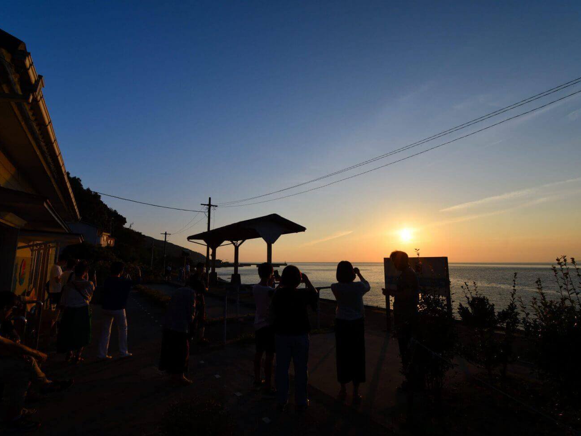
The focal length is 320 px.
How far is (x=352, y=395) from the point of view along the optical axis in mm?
4413

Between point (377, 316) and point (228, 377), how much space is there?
766 centimetres

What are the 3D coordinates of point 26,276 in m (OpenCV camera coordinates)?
(-8.47, 1.86, 10.09)

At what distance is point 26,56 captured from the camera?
10.7 feet

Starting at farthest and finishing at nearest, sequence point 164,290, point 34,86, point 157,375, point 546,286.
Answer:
point 546,286 → point 164,290 → point 157,375 → point 34,86

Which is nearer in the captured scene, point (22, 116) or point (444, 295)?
point (22, 116)

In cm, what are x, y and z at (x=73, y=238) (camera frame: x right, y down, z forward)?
(-736, 71, 1068)

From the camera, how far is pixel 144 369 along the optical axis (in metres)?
5.38

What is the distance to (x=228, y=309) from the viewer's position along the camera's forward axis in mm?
12334

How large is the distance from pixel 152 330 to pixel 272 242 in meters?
5.50

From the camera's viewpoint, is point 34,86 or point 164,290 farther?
point 164,290

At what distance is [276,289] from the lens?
13.6ft

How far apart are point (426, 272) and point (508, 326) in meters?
2.81

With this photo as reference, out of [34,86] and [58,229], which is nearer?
[34,86]

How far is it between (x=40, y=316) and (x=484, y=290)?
146ft

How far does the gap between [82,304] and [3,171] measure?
9.29 feet

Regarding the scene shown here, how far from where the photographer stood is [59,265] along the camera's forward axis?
842 centimetres

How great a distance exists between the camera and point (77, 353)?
5.70m

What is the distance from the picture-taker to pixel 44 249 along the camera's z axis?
12.1m

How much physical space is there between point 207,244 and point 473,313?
1768cm

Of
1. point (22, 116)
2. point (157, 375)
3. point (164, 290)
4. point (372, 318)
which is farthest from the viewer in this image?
point (164, 290)

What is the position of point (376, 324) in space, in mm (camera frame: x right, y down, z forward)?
(2644, 3275, 9789)

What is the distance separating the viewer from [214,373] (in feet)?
17.2
